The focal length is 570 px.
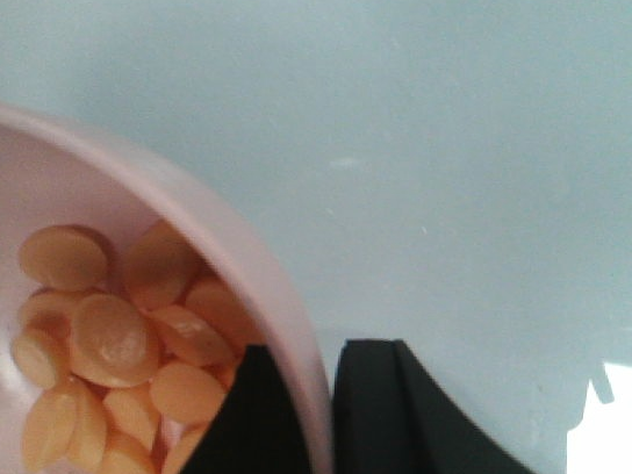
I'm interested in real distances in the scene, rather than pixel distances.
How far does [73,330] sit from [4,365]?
0.025m

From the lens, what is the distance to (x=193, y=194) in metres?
0.180

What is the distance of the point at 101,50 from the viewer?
9.52 inches

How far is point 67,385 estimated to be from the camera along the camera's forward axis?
0.513ft

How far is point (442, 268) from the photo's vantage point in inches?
8.10

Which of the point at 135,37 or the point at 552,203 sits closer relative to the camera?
the point at 552,203

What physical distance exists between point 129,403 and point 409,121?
5.13 inches

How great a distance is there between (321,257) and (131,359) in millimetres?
86

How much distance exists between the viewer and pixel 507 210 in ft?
0.646

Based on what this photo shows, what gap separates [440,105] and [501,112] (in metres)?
0.020

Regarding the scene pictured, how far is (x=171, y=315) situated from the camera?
0.152 metres

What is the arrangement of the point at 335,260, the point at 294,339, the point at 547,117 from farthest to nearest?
the point at 335,260 > the point at 547,117 > the point at 294,339

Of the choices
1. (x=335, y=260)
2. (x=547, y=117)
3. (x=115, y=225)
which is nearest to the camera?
(x=115, y=225)

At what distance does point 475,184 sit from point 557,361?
2.64 inches

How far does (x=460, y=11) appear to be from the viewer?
0.635ft

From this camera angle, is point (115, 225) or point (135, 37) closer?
point (115, 225)

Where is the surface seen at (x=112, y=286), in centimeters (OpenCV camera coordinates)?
(-5.5, 1.3, 15.5)

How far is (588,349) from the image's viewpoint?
0.193 meters

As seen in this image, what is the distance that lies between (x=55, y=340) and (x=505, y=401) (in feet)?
0.486

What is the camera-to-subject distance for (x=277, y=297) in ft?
0.457

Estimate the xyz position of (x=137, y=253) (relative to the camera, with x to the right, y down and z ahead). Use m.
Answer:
(-0.046, 0.004, 0.149)

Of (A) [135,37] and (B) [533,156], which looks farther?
(A) [135,37]

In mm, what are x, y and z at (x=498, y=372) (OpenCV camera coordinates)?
(65, 48, 202)
